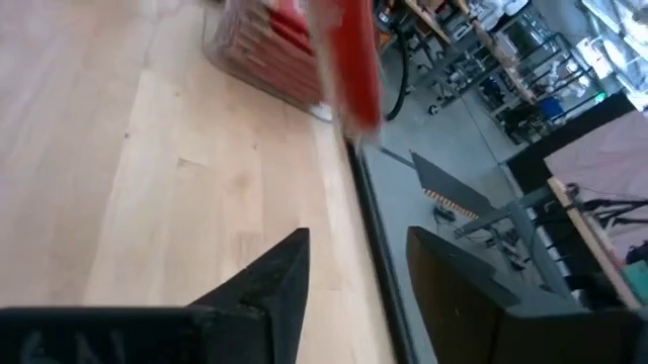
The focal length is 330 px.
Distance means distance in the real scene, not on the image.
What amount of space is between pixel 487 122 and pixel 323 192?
18.654 ft

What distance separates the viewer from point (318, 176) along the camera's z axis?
44.3 cm

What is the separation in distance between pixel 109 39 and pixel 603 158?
16.357 feet

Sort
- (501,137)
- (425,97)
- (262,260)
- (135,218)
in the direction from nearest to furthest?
(262,260) < (135,218) < (425,97) < (501,137)

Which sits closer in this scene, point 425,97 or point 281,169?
point 281,169

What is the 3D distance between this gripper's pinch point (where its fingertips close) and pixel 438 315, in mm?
36

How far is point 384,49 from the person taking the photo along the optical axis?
3444 millimetres

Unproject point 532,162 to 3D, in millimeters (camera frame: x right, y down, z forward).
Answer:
(2870, -297, 4516)

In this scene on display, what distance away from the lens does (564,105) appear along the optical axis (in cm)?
465.7

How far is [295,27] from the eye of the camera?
0.391m

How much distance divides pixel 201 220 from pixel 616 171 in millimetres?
4854

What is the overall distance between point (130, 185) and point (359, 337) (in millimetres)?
267

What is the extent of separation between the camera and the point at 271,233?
34.0cm

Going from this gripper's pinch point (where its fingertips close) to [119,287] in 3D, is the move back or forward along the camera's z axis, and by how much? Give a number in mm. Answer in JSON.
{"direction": "forward", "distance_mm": 117}

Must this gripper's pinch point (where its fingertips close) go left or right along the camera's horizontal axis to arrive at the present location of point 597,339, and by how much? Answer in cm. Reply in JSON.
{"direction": "right", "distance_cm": 2.3}

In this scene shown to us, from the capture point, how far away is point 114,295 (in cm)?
22.2

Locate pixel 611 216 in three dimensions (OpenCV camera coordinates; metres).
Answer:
(2.192, 0.256, 2.486)

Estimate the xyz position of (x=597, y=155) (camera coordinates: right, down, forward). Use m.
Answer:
(3.280, -0.343, 3.901)

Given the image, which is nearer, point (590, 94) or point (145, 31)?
point (145, 31)

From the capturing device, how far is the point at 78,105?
10.67 inches

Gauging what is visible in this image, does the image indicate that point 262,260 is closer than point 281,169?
Yes

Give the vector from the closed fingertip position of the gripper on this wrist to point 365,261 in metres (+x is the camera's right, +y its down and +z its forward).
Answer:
(0.039, 0.080, 0.307)

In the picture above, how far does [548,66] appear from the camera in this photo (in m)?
4.672

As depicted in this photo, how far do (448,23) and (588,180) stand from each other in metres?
2.524

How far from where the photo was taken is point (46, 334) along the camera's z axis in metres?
0.035

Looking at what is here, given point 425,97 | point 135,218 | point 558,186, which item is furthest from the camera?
point 425,97

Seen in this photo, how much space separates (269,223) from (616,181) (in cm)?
474.0
